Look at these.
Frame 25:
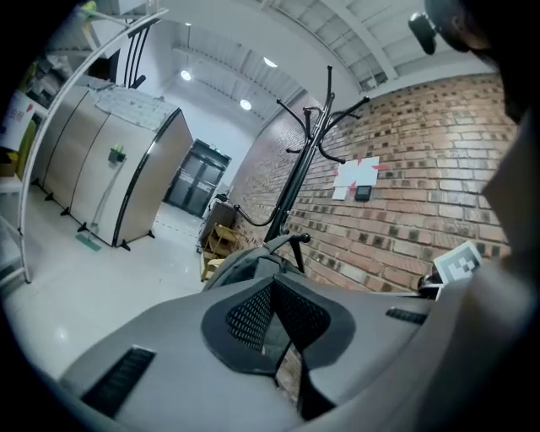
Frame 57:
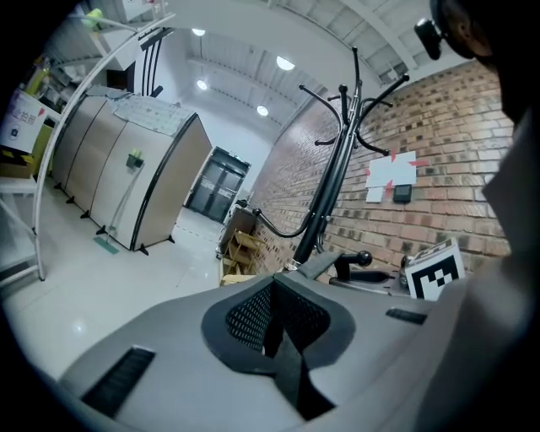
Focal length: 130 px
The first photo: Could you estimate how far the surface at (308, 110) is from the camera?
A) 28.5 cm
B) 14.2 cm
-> A)
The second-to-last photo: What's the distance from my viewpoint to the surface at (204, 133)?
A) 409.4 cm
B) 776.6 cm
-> A)
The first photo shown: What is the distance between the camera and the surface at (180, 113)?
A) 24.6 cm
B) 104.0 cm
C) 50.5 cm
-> B)
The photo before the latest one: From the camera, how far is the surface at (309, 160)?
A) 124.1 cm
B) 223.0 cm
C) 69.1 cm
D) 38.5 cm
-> D)
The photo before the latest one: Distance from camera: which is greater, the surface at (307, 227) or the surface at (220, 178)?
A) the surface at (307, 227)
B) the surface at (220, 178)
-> B)
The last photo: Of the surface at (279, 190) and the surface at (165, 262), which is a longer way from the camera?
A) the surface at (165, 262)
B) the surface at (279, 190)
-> B)
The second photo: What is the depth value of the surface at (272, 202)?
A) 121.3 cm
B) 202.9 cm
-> B)
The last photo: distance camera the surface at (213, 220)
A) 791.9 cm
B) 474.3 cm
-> B)
